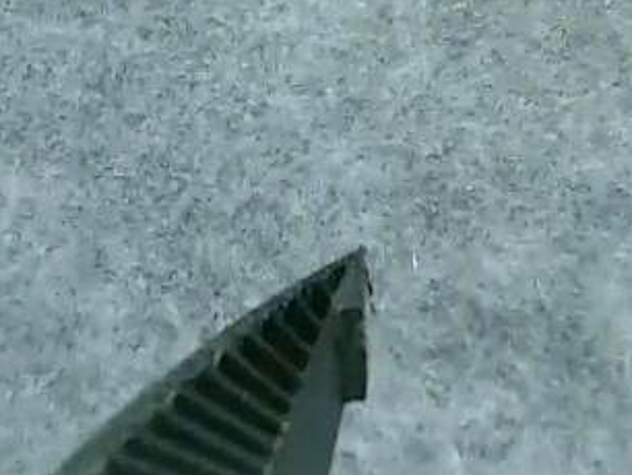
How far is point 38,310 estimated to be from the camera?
17.8 centimetres

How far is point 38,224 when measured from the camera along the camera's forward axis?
18.4 centimetres

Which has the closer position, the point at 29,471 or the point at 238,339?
the point at 238,339

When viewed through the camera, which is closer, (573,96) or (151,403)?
(151,403)

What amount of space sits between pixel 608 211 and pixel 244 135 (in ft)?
0.231

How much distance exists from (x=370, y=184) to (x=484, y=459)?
53 mm

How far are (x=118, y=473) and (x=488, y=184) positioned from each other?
0.096 m

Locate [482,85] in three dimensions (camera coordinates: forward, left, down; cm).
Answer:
(17.6, -3.2, -2.9)

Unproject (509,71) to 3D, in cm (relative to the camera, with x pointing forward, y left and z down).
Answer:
(17.6, -3.7, -3.2)

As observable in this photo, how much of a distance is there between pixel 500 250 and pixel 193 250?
0.057 meters

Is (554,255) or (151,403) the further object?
(554,255)

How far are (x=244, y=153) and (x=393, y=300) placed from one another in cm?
4.2

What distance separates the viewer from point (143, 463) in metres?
0.096

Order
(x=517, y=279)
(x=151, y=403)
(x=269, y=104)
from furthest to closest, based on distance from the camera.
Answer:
1. (x=269, y=104)
2. (x=517, y=279)
3. (x=151, y=403)

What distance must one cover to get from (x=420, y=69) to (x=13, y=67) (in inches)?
3.35

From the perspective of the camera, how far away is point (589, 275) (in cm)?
16.1

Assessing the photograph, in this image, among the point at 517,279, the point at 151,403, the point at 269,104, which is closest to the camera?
the point at 151,403

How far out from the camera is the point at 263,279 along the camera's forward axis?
0.172 meters

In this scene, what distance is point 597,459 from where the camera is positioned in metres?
0.151

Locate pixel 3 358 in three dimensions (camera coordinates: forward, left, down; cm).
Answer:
(17.7, 5.6, 2.1)

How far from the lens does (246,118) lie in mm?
184

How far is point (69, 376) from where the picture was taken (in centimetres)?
17.3

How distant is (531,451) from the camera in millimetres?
153
